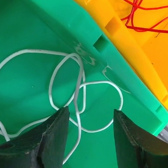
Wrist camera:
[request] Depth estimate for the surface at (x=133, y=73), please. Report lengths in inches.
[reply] 4.4 inches.
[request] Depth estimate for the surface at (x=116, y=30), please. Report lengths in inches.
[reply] 3.5 inches.
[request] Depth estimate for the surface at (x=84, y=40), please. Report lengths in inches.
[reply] 3.3 inches.
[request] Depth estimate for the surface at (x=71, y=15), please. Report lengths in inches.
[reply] 3.1 inches.
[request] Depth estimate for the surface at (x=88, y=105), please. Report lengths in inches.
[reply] 8.5 inches.
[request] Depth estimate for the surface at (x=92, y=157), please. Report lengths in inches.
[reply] 7.5 inches.
